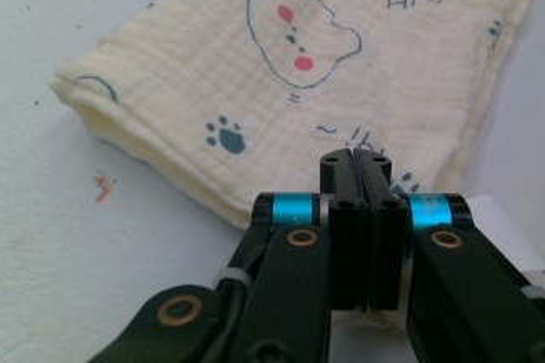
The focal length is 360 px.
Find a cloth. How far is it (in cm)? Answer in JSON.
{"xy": [289, 62], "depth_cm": 15.6}
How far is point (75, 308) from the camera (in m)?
0.10
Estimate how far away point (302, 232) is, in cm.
7.3
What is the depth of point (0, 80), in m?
0.15
